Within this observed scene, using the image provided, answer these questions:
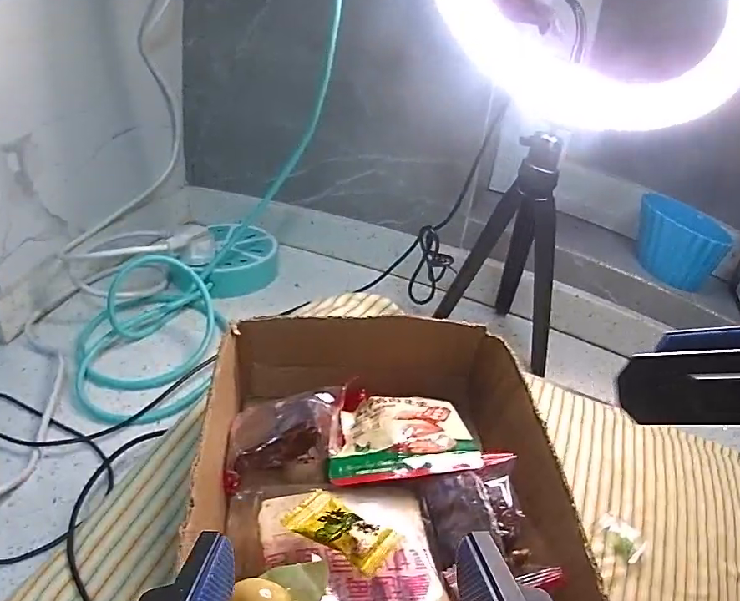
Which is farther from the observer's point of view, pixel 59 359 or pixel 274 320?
pixel 59 359

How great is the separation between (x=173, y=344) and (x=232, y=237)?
0.152 meters

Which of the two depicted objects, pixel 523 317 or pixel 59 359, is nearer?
pixel 59 359

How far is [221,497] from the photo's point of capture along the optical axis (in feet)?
0.768

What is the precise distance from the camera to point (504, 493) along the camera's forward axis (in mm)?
226

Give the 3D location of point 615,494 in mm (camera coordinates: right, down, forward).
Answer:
(166, 121, 298)

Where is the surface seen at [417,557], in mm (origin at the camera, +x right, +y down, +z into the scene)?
(22, 112, 207)

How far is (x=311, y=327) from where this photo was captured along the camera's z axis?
30.9 centimetres

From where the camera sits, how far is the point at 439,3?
328 millimetres

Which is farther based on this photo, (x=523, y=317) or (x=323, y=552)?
(x=523, y=317)

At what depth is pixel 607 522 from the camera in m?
0.274

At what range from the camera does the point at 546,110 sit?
0.356m

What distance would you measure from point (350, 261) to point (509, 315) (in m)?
0.185

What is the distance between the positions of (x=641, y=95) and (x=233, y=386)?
35.1cm

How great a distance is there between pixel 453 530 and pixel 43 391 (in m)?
0.337

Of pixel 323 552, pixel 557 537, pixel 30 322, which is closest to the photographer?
pixel 323 552

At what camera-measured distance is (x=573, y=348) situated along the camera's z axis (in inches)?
19.71

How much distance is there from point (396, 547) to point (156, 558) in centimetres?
12.7

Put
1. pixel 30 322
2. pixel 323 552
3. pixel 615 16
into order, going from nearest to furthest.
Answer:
pixel 323 552, pixel 30 322, pixel 615 16

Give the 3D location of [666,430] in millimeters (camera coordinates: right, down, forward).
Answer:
(249, 96, 370)

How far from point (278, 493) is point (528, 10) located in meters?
0.430

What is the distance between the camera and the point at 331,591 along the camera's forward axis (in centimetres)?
17.9

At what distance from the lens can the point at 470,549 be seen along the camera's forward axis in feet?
0.335
